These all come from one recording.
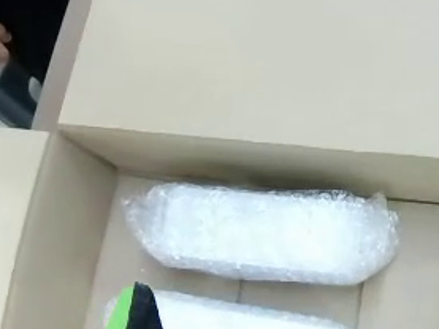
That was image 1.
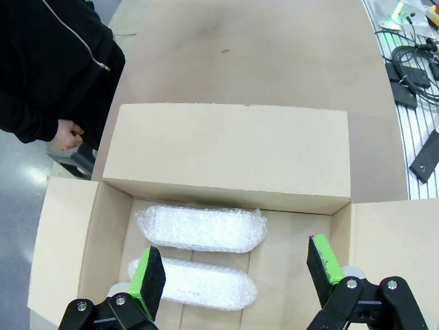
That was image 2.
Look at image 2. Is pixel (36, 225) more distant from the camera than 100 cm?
yes
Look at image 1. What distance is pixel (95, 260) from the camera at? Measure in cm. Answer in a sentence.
The depth is 46.7 cm.
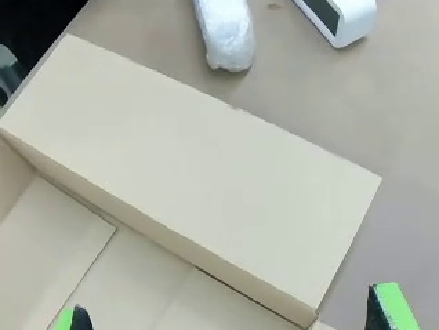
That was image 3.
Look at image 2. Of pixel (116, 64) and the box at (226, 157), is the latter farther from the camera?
no
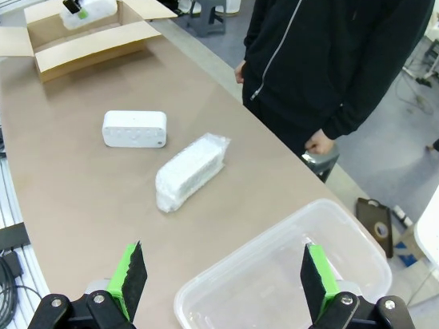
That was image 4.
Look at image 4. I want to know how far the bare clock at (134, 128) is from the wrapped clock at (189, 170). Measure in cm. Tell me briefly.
About 15.8 cm apart.
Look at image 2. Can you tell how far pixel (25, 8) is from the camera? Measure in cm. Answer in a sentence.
The camera is 37.9 cm from pixel (25, 8).
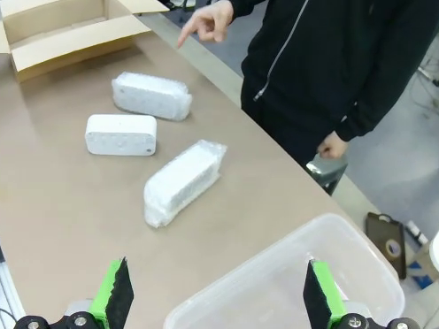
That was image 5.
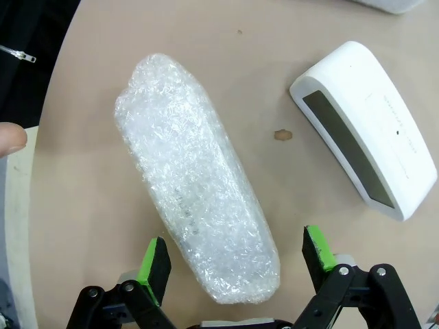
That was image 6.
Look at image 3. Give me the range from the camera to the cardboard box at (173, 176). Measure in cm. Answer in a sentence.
The camera is 41.5 cm from the cardboard box at (173, 176).
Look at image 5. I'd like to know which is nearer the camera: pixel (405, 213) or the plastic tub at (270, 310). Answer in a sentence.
The nearer one is the plastic tub at (270, 310).
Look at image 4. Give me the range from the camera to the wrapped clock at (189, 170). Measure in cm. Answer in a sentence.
Its depth is about 51.2 cm.
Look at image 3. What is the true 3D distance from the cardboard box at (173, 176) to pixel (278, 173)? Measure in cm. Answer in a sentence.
I get 8.7 cm.
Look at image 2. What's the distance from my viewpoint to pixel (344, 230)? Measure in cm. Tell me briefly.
Looks like 32.4 cm.
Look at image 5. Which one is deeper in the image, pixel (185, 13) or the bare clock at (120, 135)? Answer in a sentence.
Pixel (185, 13) sits farther back.
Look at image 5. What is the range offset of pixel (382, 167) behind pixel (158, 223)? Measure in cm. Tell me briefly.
Approximately 160.2 cm.
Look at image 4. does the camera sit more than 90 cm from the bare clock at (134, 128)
no
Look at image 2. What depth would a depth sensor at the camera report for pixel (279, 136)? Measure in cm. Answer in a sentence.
It's about 34.4 cm away.
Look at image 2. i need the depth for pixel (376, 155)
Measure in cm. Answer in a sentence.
The camera is 42.3 cm from pixel (376, 155).
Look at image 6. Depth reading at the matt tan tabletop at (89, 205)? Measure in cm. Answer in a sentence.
The matt tan tabletop at (89, 205) sits about 22.6 cm away.
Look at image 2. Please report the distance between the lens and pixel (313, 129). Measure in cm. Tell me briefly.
Roughly 34.0 cm from the viewpoint.
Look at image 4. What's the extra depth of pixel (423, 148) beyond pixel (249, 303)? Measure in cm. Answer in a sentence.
My estimate is 186.1 cm.
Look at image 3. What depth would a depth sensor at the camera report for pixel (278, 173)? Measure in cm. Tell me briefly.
Depth: 40.6 cm.
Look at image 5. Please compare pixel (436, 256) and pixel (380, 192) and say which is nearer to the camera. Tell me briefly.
Pixel (436, 256).
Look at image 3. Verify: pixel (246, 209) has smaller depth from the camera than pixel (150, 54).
yes
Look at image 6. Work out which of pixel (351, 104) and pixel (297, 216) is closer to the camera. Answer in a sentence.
Pixel (351, 104) sits closer.
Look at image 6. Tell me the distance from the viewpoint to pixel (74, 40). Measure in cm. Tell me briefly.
Maybe 20.4 cm.
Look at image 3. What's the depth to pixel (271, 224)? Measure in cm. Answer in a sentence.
That's 39.0 cm.
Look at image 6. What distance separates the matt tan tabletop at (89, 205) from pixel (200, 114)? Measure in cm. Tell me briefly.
Estimated: 16.6 cm.
